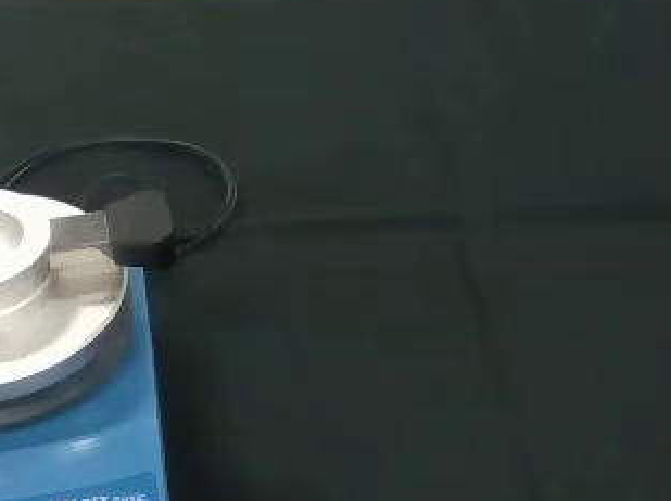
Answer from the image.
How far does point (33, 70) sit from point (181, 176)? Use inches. It's about 6.8 inches.
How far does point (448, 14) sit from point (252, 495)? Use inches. It's about 19.4 inches.
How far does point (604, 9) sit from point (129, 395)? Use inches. It's about 21.9 inches.
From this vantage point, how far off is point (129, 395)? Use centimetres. I'd say 62.0 centimetres.
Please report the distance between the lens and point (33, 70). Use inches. It's 37.0 inches away.
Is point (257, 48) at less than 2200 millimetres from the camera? Yes
